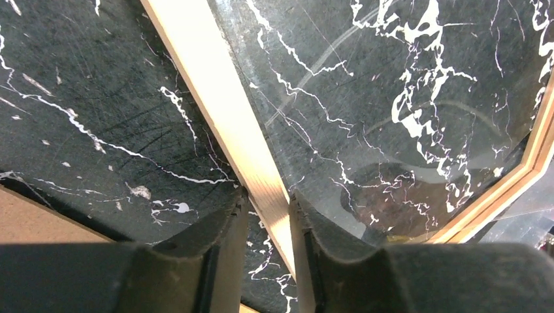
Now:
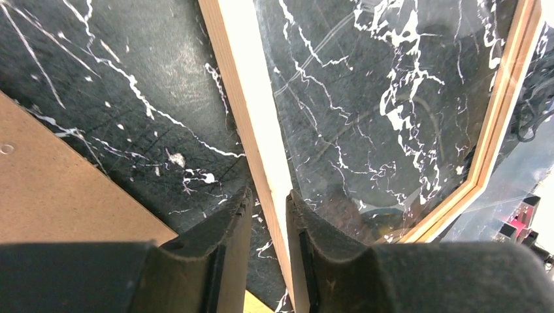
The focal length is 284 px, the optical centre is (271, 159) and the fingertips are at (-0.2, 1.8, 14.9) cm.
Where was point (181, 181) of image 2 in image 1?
[150, 213]
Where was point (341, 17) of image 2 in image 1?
[334, 15]
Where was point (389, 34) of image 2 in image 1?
[400, 30]
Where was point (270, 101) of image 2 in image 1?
[252, 120]
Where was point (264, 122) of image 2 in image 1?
[249, 141]
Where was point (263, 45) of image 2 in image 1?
[233, 58]
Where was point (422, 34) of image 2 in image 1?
[445, 25]
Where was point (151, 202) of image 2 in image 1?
[116, 236]
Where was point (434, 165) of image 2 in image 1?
[464, 170]
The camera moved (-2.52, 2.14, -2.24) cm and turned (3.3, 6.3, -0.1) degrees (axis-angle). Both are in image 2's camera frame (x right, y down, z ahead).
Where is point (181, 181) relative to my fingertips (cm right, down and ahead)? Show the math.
In image 1: (150, 213)
Lens distortion: small
Without the rotation = (150, 213) rotated by (-3.3, -6.3, 0.1) degrees = (109, 233)
Shift in x = 109 - 181 = -72 px
Pixels from centre = 109 - 271 = -162 px
Depth = (focal length · move right - pixels from centre · move ahead) / shift = (284 · (-2.52) - (-162) · (-2.24)) / (-72) = (-715.68 - 362.88) / (-72) = -1078.56 / (-72) = 15.0 cm
Right of the camera = (x - centre x) · depth / focal length = (181 - 271) · 15.0 / 284 = -4.8 cm
Down from the camera = (y - centre y) · depth / focal length = (181 - 159) · 15.0 / 284 = 1.2 cm
Offset = (right, down, depth) - fingertips = (-4.8, 1.2, 15.0) - (-0.2, 1.8, 14.9) = (-4.6, -0.6, 0.1) cm
Between the fingers? maybe
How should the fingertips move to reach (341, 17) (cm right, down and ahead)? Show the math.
In image 1: (334, 15)
Lens distortion: small
Without the rotation = (334, 15) rotated by (-3.3, -6.3, 0.1) degrees = (301, 37)
Shift in x = 301 - 341 = -40 px
Pixels from centre = 301 - 271 = 30 px
Depth = (focal length · move right - pixels from centre · move ahead) / shift = (284 · (-2.52) - 30 · (-2.24)) / (-40) = (-715.68 - (-67.2)) / (-40) = -648.48 / (-40) = 16.2 cm
Right of the camera = (x - centre x) · depth / focal length = (341 - 271) · 16.2 / 284 = 4.0 cm
Down from the camera = (y - centre y) · depth / focal length = (17 - 159) · 16.2 / 284 = -8.1 cm
Offset = (right, down, depth) - fingertips = (4.0, -8.1, 16.2) - (-0.2, 1.8, 14.9) = (4.2, -9.9, 1.3) cm
Between the fingers? no
